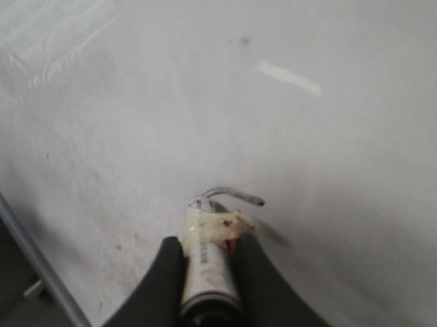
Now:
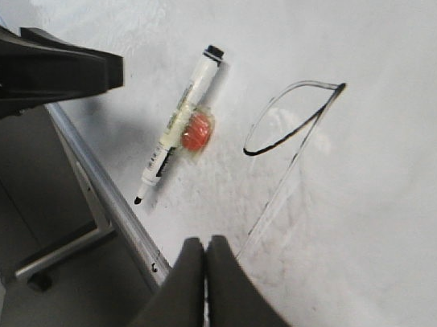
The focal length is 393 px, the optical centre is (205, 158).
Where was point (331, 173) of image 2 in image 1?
hidden
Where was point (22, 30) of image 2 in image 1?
moved
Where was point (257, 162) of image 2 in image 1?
hidden
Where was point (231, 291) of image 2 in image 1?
on the gripper
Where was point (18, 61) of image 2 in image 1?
moved
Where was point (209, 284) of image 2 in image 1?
on the gripper
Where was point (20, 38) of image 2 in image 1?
moved
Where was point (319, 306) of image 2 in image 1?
out of view
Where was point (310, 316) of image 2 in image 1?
out of view
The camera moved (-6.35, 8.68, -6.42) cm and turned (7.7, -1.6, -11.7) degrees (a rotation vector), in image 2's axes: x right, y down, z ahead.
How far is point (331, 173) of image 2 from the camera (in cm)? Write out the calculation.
Same point in image 1: hidden, so can't triangulate
Depth ~ 23.3 cm
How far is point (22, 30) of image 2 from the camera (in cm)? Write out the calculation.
Same point in image 1: it moved, so can't triangulate
Depth ~ 24.1 cm
